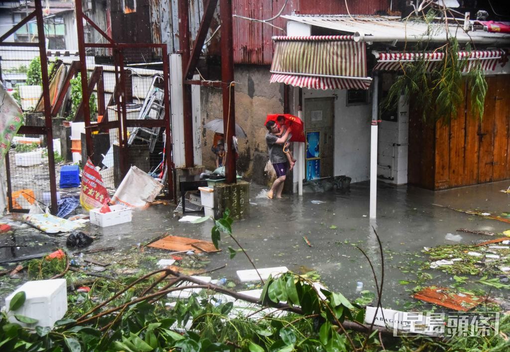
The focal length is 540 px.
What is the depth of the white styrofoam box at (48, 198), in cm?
1111.7
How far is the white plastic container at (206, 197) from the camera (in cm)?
993.0
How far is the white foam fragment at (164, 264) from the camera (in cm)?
760.5
